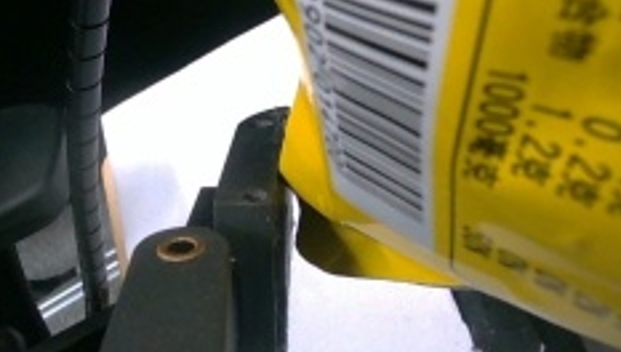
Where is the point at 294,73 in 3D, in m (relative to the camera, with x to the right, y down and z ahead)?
(-0.009, -0.061, 0.341)

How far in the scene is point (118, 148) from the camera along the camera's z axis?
0.36 metres

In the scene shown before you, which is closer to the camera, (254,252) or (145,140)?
(254,252)

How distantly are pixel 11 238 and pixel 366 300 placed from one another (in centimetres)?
15.3

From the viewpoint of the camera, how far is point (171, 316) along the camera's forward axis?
0.214ft

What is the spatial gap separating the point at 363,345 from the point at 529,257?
17.2 centimetres

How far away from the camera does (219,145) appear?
32.5 centimetres

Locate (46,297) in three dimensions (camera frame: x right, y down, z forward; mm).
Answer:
(-562, 256, 1262)

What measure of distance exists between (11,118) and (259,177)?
24.4cm

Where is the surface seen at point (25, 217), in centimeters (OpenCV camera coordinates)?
(-12.1, 1.7, 24.8)

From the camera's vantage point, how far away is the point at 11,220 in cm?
24.5

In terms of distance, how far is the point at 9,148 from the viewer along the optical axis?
0.27 meters

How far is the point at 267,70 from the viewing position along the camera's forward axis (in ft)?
1.16

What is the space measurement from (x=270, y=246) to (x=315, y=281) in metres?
0.17

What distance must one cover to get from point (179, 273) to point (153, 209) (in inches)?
9.84

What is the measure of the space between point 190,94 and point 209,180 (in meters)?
0.08

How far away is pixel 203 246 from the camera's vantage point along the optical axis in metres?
0.08

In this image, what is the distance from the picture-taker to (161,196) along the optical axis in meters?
0.32

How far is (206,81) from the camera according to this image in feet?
1.21
